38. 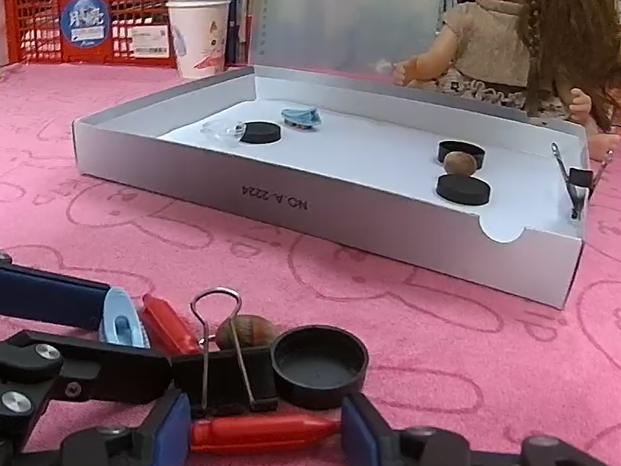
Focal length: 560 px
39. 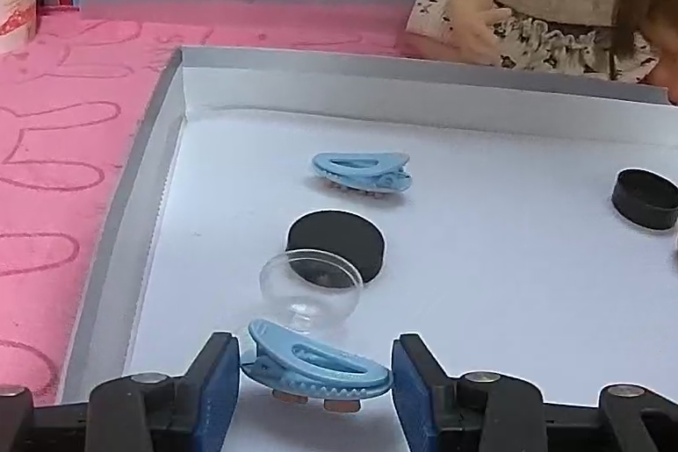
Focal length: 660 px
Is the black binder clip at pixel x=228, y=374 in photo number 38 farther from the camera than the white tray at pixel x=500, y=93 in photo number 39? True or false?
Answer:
false
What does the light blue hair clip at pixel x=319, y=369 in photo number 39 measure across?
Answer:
0.015 m
